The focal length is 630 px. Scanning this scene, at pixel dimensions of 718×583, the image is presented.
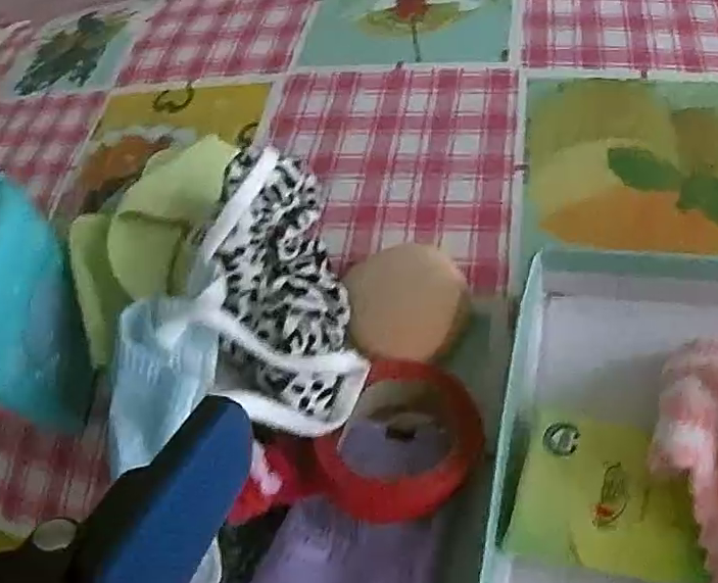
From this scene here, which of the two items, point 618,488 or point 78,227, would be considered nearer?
point 618,488

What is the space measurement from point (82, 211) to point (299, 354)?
7.58 inches

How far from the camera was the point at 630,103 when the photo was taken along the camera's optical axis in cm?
25.7

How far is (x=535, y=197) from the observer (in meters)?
0.25

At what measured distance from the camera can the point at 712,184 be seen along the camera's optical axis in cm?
22.9

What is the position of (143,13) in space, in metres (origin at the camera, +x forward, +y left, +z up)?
(0.383, 0.156, 0.180)

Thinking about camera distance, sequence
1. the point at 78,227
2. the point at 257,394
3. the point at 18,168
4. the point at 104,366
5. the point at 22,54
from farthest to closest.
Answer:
the point at 22,54, the point at 18,168, the point at 78,227, the point at 104,366, the point at 257,394

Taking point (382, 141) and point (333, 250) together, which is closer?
point (333, 250)

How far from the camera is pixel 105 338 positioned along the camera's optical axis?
20.9cm

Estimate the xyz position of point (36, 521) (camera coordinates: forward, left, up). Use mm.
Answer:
(236, 145, -101)

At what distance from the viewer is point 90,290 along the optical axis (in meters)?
0.22

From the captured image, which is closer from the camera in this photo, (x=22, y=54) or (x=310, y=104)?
(x=310, y=104)

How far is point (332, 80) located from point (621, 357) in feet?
0.65

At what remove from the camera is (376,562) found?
184 mm

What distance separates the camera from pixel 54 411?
0.23 meters

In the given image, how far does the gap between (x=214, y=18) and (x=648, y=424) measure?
1.081 feet

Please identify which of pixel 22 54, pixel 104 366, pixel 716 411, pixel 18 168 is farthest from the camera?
pixel 22 54

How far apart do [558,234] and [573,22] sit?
0.425 ft

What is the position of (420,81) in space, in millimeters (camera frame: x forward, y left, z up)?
(294, -28, 102)

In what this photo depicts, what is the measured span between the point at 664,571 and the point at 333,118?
23.8 cm

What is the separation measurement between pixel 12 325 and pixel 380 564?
0.15 meters

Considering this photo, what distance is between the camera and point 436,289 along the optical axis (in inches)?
8.76

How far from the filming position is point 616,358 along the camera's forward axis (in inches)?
8.07
